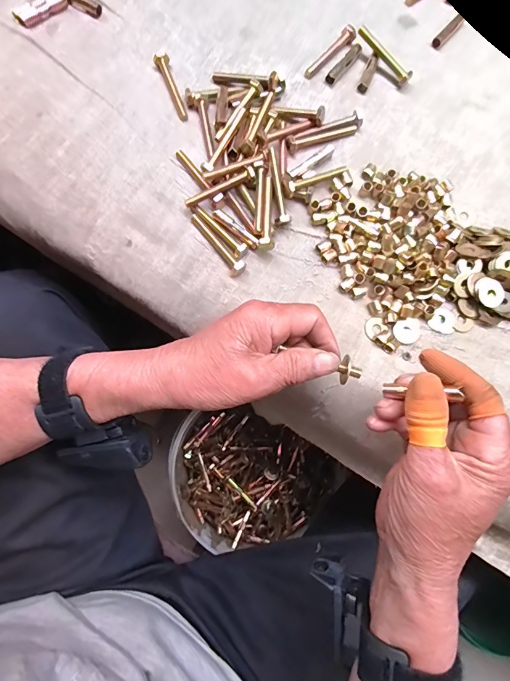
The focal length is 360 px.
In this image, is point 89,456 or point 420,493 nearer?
point 420,493

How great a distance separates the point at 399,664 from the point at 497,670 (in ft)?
2.50

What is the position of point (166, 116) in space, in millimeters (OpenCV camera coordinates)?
(-83, -210, 341)

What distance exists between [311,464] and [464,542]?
38.3 centimetres

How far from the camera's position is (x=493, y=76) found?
1.162 feet

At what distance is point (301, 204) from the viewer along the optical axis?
0.33 m

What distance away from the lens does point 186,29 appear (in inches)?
14.20

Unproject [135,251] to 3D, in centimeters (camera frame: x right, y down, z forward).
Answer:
(-10.4, -7.7, 31.5)

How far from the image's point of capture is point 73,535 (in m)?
0.34

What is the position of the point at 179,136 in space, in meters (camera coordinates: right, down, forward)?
(-0.071, -0.190, 0.337)

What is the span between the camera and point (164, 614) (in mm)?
326

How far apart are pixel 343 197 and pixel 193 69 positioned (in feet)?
0.63

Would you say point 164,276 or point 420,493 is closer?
point 420,493

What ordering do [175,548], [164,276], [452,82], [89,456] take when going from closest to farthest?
[89,456] → [164,276] → [452,82] → [175,548]

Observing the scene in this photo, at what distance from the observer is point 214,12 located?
36.8 cm

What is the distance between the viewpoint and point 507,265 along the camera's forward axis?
30.3cm

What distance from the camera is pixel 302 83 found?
34.7 centimetres

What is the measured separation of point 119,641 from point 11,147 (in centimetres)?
42.9

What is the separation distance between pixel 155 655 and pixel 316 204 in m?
0.40

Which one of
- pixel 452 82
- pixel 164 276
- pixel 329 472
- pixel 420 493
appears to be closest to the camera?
pixel 420 493

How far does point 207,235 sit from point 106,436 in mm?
183

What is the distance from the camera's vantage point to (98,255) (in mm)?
315

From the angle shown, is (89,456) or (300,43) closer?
(89,456)
